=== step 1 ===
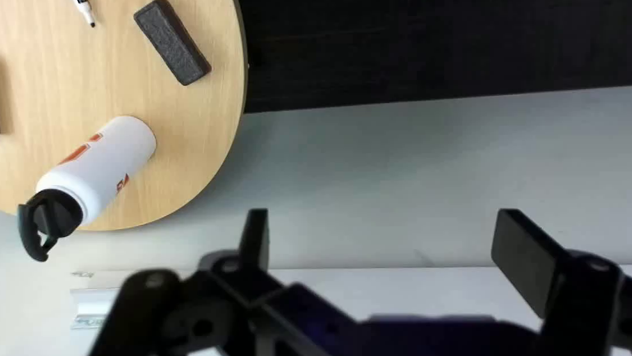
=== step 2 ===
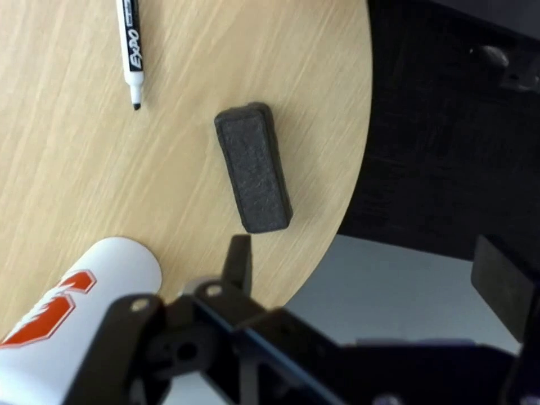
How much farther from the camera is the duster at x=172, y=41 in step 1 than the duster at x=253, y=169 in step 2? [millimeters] 216 mm
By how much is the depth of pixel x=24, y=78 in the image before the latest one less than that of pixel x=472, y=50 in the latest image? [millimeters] 380 mm
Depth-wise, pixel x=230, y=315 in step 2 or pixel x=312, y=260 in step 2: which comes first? Pixel x=230, y=315 in step 2
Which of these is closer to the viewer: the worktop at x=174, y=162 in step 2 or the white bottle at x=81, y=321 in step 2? The white bottle
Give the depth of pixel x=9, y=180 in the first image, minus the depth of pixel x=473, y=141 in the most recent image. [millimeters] -353 mm
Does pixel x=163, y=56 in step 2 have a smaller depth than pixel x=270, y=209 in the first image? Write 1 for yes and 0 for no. 1
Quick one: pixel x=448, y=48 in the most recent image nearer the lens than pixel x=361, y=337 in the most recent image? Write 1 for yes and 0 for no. 0
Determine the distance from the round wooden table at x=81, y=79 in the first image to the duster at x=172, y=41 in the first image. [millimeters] 194 mm
